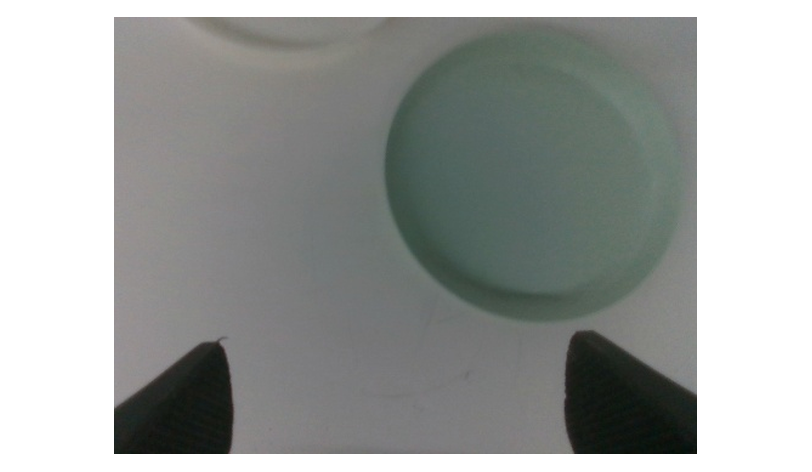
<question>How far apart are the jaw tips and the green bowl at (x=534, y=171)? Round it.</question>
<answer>Around 0.26m.</answer>
